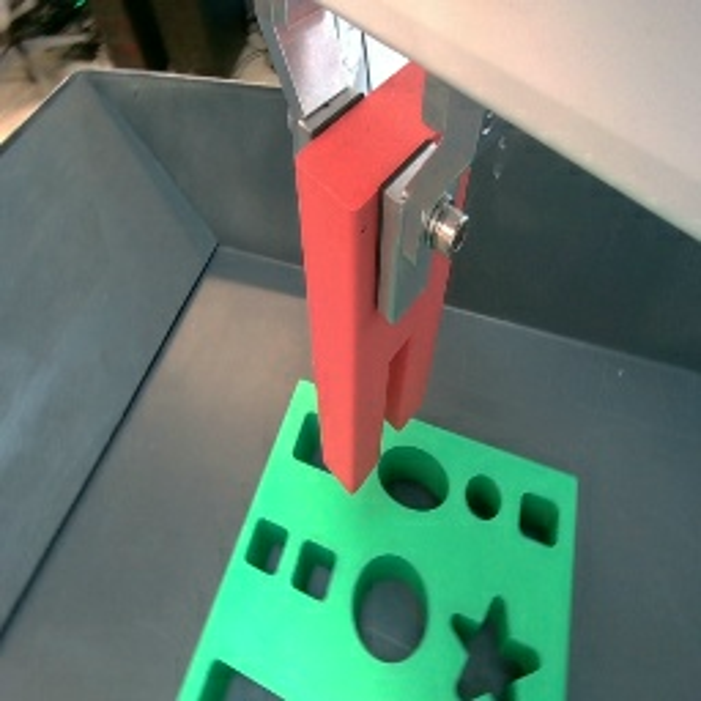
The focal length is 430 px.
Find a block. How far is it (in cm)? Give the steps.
Location: (464, 562)
Opposite edges: (238, 539), (567, 653)
Span in the image = sqrt((567 - 238)^2 + (653 - 539)^2) = 348 px
Physical span: about 23.1 cm
Depth = focal length * physical span / span in the image = 430 * 23.1 / 348 = 28.5 cm
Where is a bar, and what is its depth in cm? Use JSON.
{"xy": [351, 302], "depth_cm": 13.5}
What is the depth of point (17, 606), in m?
0.368
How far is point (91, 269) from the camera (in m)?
0.449
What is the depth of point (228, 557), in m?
0.369
